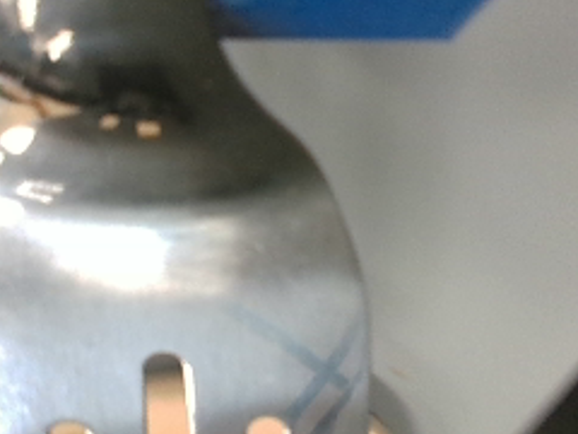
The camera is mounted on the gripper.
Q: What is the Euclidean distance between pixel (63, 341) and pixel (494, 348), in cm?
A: Estimated: 15.1 centimeters.
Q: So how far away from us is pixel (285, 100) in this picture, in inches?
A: Roughly 6.3 inches from the viewpoint.
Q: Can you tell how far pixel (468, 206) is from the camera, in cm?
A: Somewhere near 17.9 centimeters.
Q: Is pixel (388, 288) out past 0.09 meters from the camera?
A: yes
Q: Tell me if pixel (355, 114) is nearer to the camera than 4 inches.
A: no
